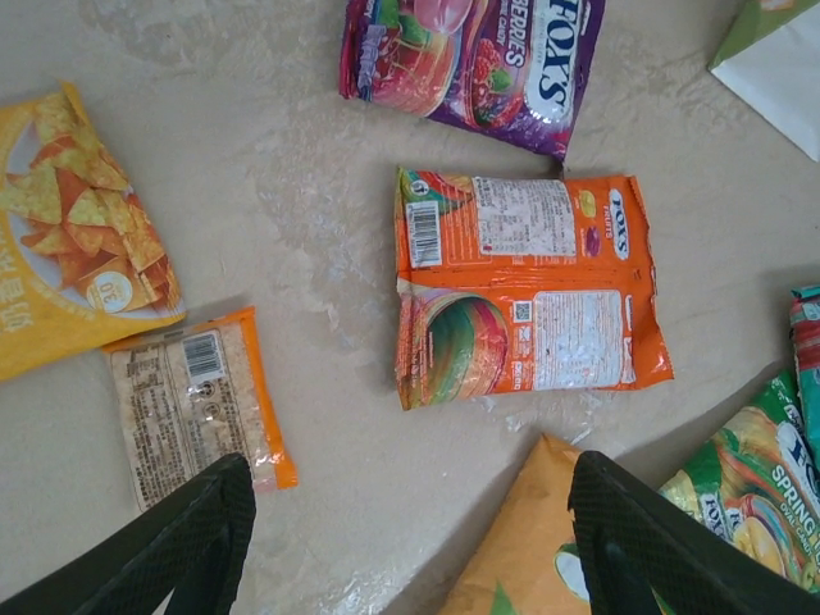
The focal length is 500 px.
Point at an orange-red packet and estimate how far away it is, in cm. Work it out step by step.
Location: (528, 274)
Edges: (518, 181), (535, 389)
Size in pixels = √((535 − 518)² + (389 − 181)²) = 209 px
Real size ≈ 12.0 cm
Depth = focal length × real size / size in pixels = 500 × 12.0 / 209 = 28.7 cm
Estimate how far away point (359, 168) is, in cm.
29.4
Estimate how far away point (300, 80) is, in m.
0.290
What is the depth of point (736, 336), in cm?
33.8
